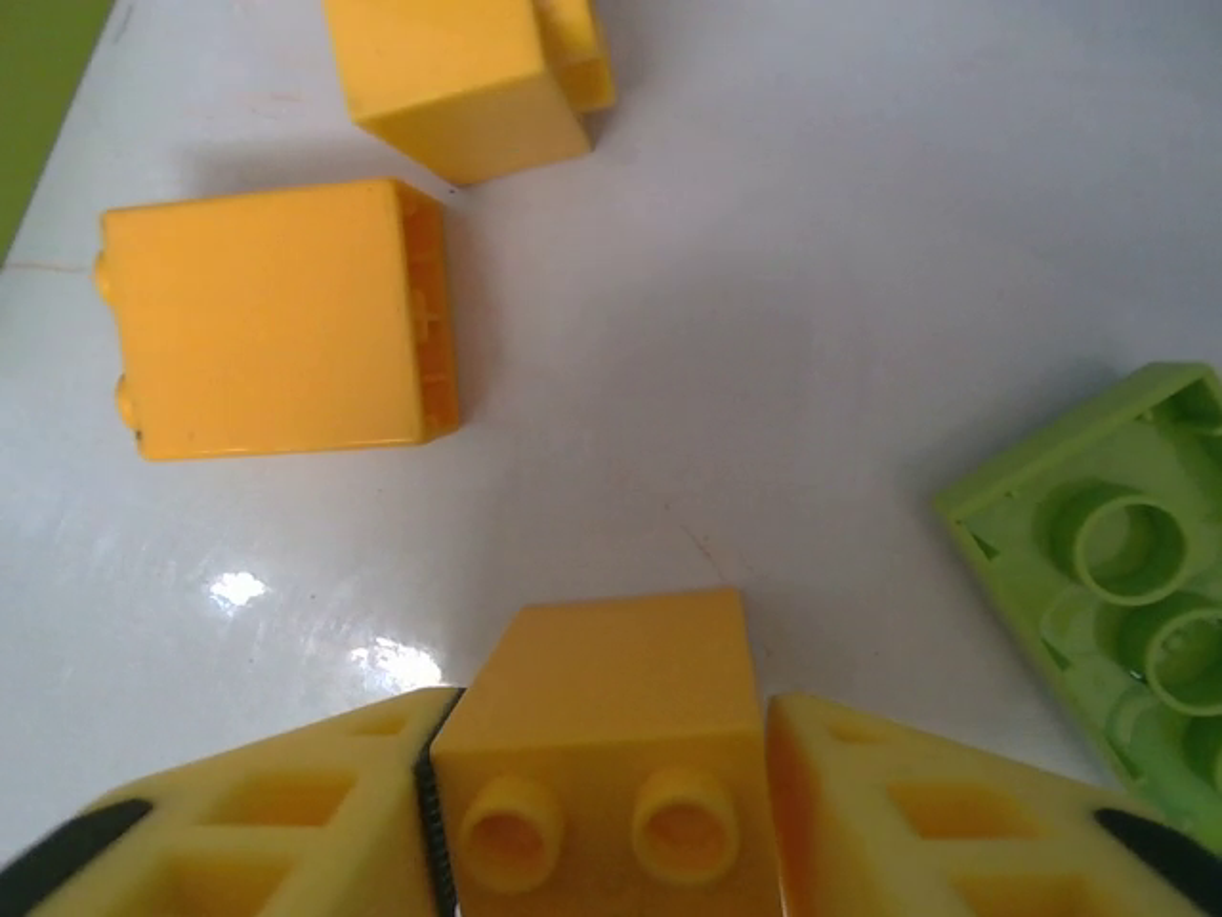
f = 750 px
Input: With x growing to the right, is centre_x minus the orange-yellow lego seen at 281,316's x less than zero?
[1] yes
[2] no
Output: [2]
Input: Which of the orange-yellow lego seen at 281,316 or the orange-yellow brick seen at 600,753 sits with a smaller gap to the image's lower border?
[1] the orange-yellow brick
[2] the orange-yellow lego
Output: [1]
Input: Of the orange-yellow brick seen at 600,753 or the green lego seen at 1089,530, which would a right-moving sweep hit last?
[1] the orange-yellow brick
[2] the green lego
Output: [2]
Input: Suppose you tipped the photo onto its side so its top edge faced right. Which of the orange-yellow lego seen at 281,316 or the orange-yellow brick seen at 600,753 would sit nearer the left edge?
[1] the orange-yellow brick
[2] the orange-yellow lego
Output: [1]
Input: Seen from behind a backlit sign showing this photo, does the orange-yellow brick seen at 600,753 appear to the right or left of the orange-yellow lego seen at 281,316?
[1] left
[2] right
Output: [1]
